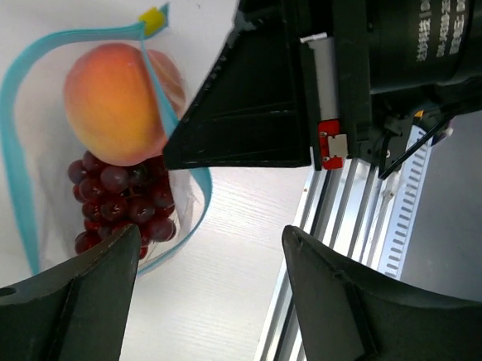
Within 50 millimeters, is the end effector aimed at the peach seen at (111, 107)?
no
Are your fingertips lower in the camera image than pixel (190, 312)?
no
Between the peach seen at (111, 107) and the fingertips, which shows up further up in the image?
the peach seen at (111, 107)
